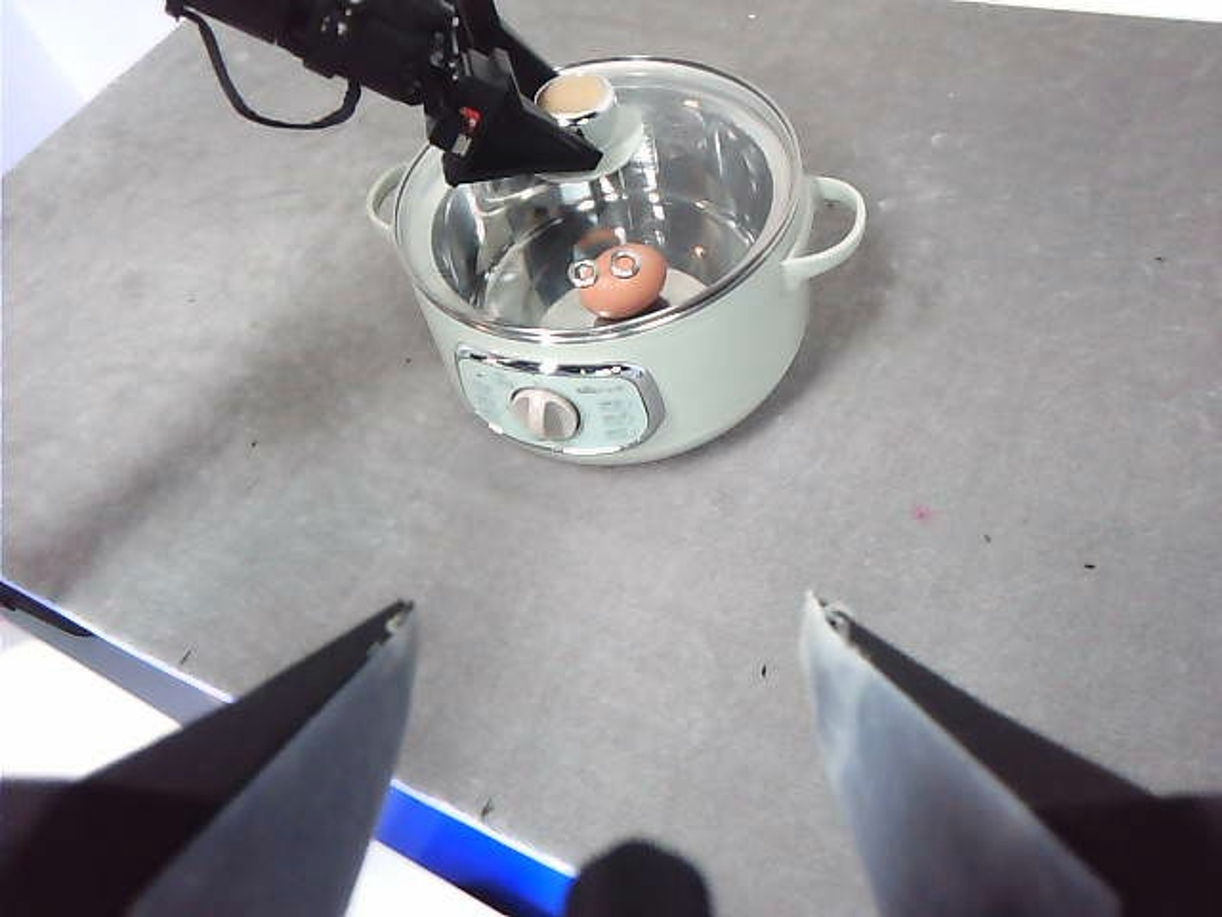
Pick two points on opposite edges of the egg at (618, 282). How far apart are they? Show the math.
True span ≈ 6.0 cm
Edges: (580, 301), (665, 261)
Span in the image = √((665 - 580)² + (301 - 261)²) = 94 px
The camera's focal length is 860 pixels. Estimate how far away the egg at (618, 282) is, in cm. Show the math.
Depth = focal length · true span / span in the image = 860 · 6.0 / 94 = 54.9 cm
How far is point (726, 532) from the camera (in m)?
0.51
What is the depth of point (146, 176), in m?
0.80
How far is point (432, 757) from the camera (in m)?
0.47
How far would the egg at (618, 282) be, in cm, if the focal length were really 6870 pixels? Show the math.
Depth = focal length · true span / span in the image = 6870 · 6.0 / 94 = 438.5 cm
